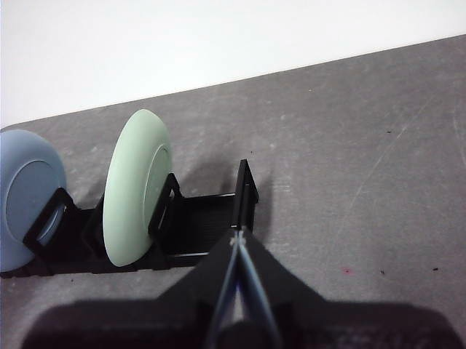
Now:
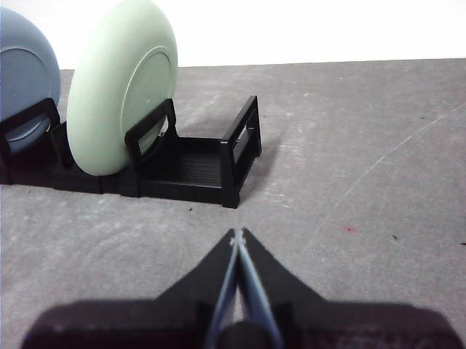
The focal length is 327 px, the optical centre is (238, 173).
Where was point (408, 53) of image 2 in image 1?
[366, 47]
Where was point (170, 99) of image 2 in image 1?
[171, 173]
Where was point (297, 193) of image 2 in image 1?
[299, 239]
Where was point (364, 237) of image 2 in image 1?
[359, 277]
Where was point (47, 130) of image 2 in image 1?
[64, 214]
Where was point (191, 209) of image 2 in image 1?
hidden
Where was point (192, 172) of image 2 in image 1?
[206, 234]
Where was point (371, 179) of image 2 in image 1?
[356, 213]
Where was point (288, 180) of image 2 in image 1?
[289, 226]
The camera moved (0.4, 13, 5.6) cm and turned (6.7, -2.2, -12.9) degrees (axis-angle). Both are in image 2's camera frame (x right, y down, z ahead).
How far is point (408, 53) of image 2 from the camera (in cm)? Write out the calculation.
Same point in image 1: (366, 47)
Lens distortion: small
Corrected for the turn = (366, 47) rotated by (-6.7, 2.2, 12.9) degrees = (397, 119)
Parallax in y = 119 - 53 = 66 px
Pixels from centre = 119 - 173 = -54 px
Depth = (focal length * move down - pixels from centre * move ahead) / parallax = (327 * 13 - (-54) * 5.6) / 66 = (4251 - (-302.4)) / 66 = 4553.4 / 66 = 69.0 cm
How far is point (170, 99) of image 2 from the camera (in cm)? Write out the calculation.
Same point in image 1: (171, 173)
Lens distortion: small
Corrected for the turn = (171, 173) rotated by (-6.7, 2.2, 12.9) degrees = (181, 197)
Parallax in y = 197 - 99 = 98 px
Pixels from centre = 197 - 173 = 24 px
Depth = (focal length * move down - pixels from centre * move ahead) / parallax = (327 * 13 - 24 * 5.6) / 98 = (4251 - 134.4) / 98 = 4116.6 / 98 = 42.0 cm
